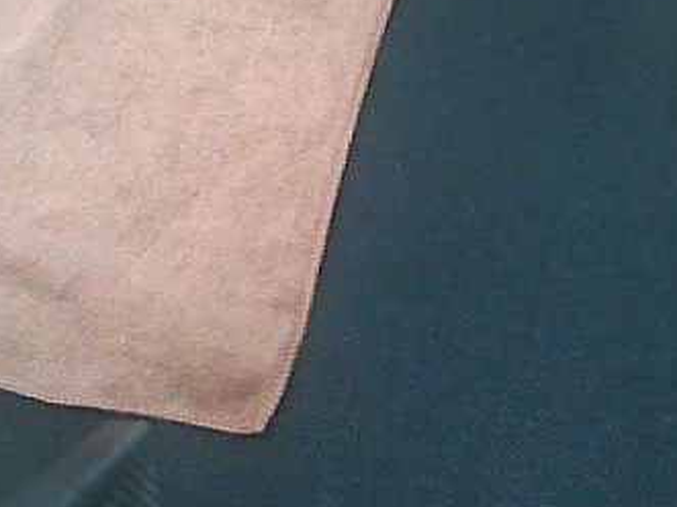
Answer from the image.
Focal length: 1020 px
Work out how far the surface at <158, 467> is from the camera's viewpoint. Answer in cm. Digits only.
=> 38.2
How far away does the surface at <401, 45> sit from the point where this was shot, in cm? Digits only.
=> 50.7
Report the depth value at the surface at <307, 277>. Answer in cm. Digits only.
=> 42.7
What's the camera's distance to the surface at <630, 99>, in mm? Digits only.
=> 473
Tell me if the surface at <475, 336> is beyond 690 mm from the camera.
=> No.
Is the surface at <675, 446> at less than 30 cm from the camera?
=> No.
